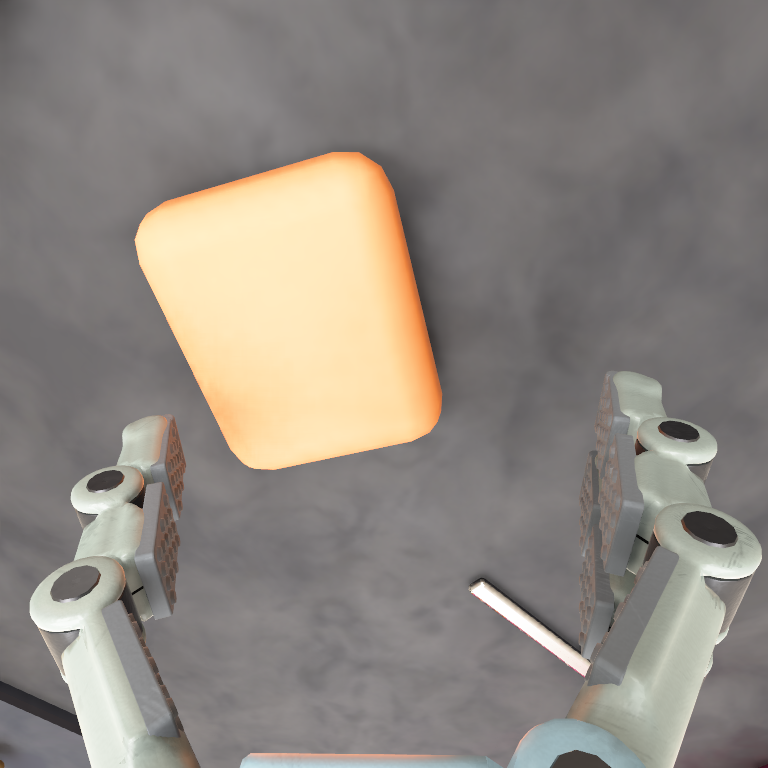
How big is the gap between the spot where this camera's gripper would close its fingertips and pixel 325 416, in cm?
2.4

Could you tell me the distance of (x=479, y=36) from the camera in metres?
0.14

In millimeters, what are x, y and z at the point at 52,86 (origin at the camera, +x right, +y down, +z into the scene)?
(-95, -85, 142)

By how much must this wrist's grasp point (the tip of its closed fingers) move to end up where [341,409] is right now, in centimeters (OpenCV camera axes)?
(-1.4, -0.8, 1.3)

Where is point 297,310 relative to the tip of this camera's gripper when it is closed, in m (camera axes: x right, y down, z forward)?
(-0.025, -0.037, -0.002)

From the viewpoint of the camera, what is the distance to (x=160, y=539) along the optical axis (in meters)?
0.10

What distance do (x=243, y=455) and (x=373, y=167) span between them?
0.329ft

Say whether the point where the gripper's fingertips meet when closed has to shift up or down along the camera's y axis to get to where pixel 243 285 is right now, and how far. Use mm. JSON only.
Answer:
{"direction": "up", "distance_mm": 44}

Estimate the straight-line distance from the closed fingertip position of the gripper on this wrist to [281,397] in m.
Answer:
0.04

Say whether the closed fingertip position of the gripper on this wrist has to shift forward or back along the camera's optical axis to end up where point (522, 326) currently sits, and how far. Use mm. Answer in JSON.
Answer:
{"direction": "forward", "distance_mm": 28}

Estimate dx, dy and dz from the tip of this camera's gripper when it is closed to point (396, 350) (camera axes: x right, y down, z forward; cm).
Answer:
(0.4, -2.6, 0.4)

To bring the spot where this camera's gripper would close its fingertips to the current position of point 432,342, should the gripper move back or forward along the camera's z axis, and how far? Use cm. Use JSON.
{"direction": "forward", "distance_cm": 3.2}

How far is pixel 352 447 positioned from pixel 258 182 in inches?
3.37

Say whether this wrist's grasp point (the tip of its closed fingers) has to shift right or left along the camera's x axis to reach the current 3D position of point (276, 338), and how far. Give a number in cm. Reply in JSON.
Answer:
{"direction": "left", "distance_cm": 3.2}

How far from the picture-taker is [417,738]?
0.969 feet

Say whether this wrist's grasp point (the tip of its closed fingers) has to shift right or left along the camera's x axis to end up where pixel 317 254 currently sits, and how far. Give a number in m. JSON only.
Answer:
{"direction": "left", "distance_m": 0.018}

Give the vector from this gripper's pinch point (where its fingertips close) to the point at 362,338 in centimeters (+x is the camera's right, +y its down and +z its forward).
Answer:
(-0.6, -3.0, 0.1)

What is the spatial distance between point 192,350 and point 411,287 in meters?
0.07

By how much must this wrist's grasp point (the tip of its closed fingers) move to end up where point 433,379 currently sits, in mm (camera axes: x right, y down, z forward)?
(16, -18, 16)

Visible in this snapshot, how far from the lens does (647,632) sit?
65 millimetres
